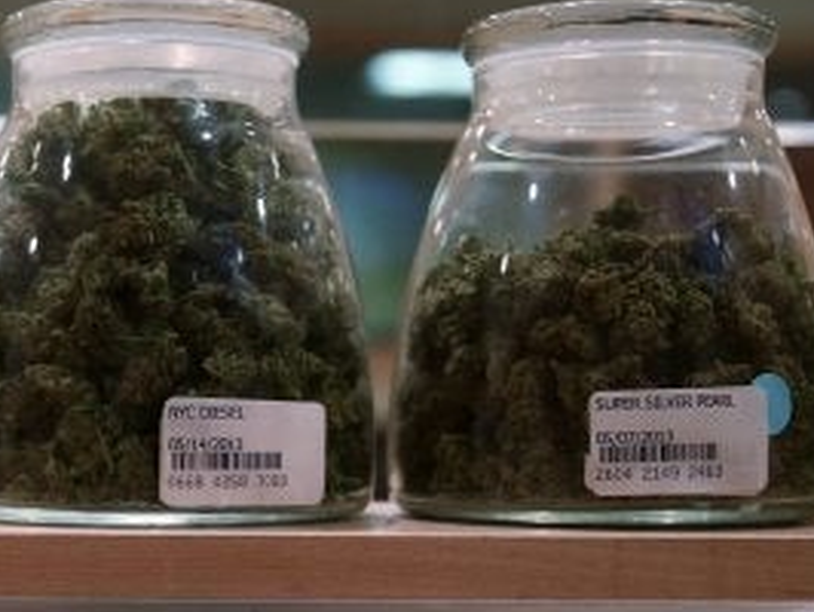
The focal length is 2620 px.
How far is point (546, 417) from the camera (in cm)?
80.8
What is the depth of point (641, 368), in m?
0.800
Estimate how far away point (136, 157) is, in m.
0.818
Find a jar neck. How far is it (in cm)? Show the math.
Location: (619, 90)
Endpoints: (475, 93), (760, 90)
Span in pixels = sqrt((760 - 475)^2 + (93 - 90)^2) = 285 px
Real span: about 9.3 cm
Depth = focal length * real span / span in pixels = 2620 * 9.3 / 285 = 85.5 cm
